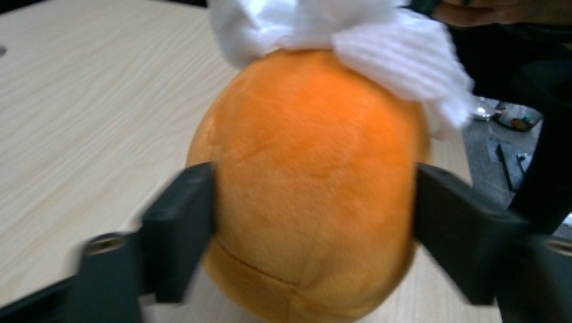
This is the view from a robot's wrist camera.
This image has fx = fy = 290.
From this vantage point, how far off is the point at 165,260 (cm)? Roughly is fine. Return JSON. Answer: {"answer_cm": 6}
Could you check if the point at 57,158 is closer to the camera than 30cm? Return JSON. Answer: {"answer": true}
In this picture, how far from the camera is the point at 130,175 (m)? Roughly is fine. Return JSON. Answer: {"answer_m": 0.21}
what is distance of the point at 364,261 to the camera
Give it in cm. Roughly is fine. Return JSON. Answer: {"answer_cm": 8}
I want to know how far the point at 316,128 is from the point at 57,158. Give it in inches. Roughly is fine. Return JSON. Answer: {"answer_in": 9}
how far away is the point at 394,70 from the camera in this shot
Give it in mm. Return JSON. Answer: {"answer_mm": 94}
